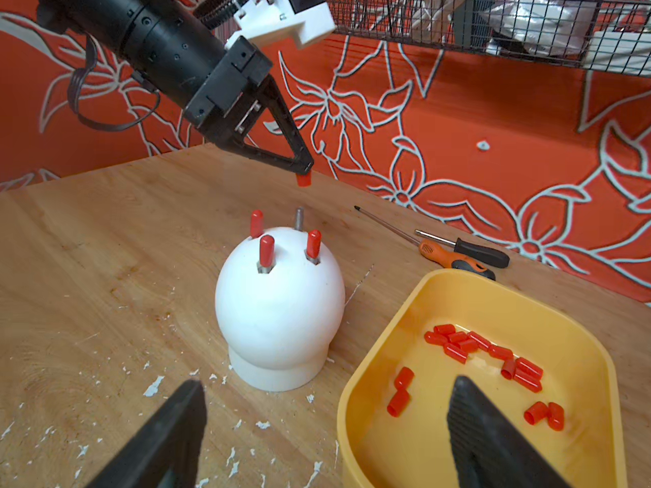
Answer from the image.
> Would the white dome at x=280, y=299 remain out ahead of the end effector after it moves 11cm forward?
Yes.
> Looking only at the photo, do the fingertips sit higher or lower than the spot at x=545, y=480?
Higher.
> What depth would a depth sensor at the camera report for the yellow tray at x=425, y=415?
30.0cm.
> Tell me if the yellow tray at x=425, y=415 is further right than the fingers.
Yes.
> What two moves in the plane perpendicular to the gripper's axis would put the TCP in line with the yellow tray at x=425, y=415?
Right: 8.5cm, down: 20.3cm.
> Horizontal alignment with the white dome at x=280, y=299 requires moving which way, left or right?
Left.
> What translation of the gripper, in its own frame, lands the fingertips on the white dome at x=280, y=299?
Left: 3.9cm, down: 9.8cm, forward: 14.7cm.
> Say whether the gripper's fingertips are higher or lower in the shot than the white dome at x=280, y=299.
Lower.
